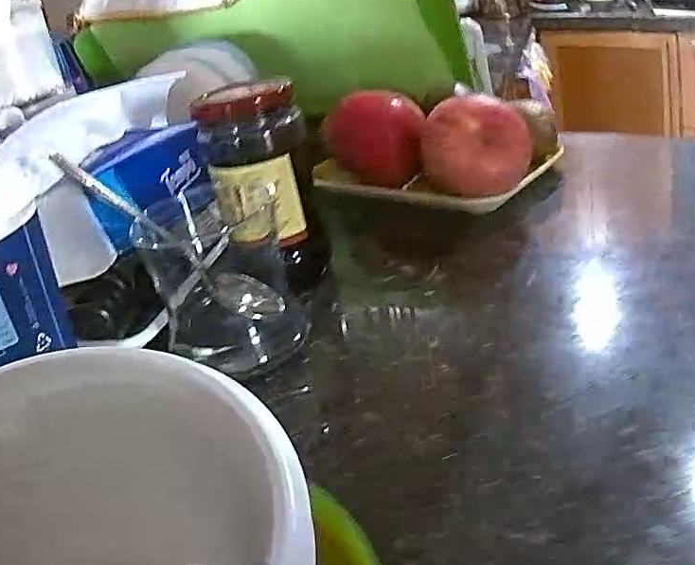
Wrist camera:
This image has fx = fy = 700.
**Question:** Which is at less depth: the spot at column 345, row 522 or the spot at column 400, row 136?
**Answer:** spot at column 345, row 522

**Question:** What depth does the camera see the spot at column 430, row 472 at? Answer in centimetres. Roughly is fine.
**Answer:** 29

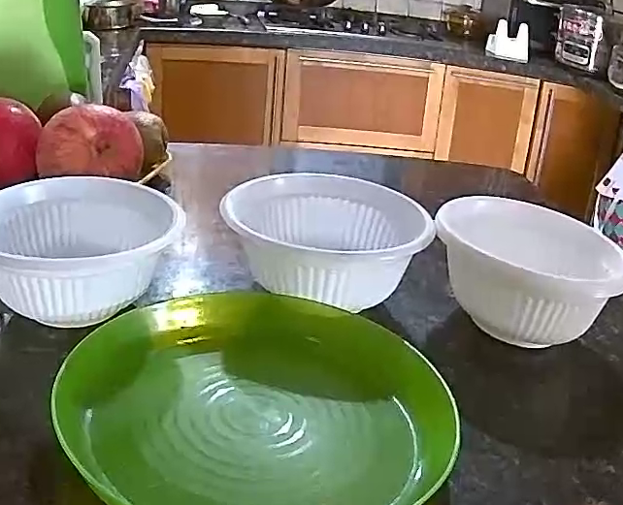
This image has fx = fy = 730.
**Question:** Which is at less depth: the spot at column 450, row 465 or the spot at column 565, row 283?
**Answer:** spot at column 450, row 465

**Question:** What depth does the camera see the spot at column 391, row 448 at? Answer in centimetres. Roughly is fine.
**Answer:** 33

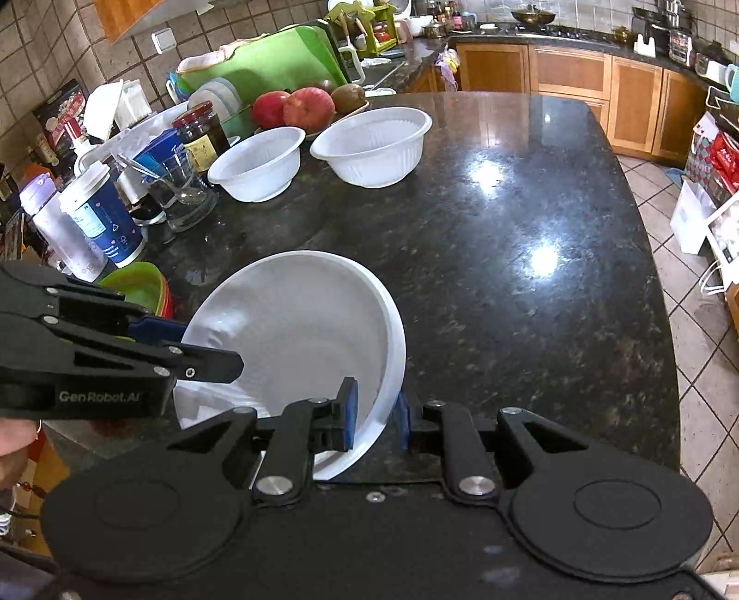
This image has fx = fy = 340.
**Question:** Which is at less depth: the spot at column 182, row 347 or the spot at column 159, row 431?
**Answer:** spot at column 182, row 347

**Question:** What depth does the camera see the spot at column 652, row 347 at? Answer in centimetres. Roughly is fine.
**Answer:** 18

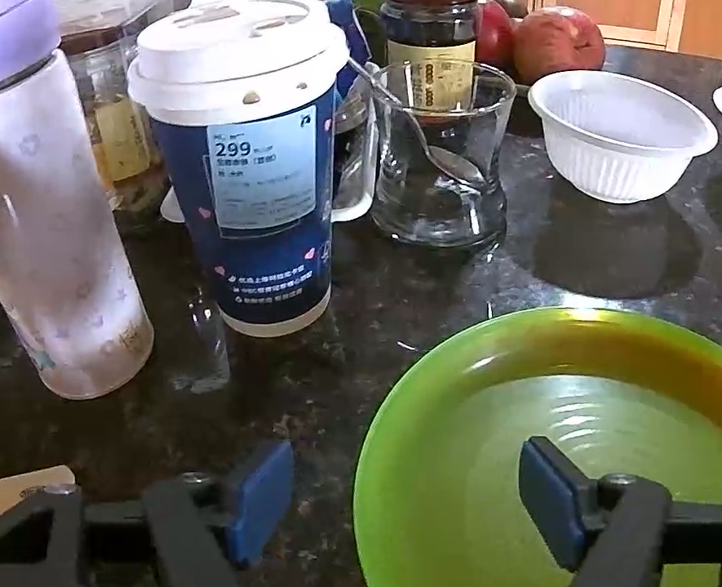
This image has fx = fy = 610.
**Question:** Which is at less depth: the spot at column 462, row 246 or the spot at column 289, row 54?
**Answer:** spot at column 289, row 54

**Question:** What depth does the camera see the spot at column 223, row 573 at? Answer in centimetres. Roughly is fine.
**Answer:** 7

